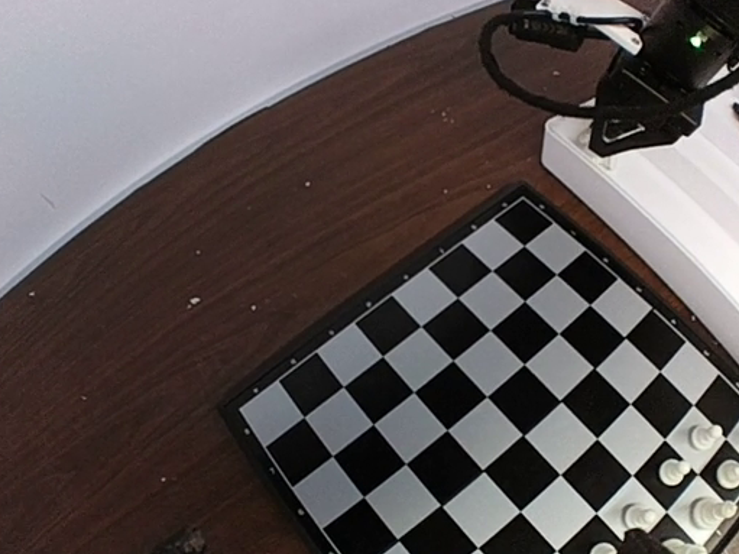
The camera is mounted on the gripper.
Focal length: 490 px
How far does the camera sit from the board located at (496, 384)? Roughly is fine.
The distance from the camera to the board located at (496, 384) comes out to 283 mm.

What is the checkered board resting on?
The dark brown wooden table

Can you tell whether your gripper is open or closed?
No, my gripper can't be seen clearly enough in this view to tell whether it is open or closed.

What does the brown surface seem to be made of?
It seems to be made of wood or a wood-look laminate.

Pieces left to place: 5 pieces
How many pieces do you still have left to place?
I have 5 pieces left to place.

